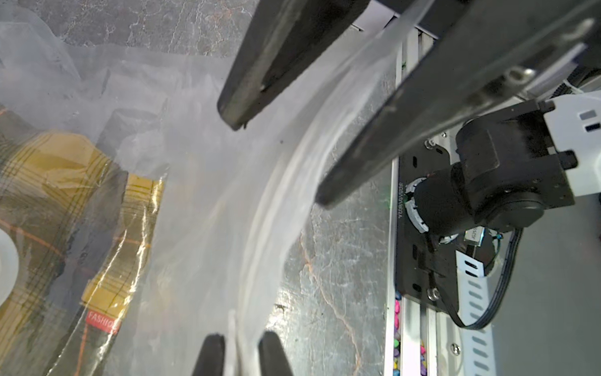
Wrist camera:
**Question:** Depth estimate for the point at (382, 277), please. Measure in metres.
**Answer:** 0.372

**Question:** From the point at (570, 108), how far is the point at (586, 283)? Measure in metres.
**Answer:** 0.328

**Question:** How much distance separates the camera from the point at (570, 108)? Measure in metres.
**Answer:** 0.290

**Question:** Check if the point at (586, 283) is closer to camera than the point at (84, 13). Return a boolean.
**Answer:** false

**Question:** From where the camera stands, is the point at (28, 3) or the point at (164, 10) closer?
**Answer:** point at (28, 3)

